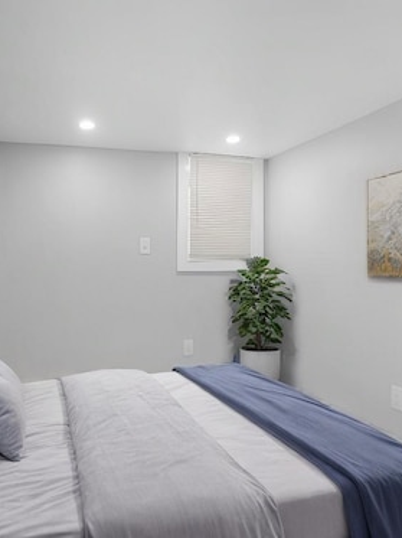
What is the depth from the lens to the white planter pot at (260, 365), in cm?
427.0
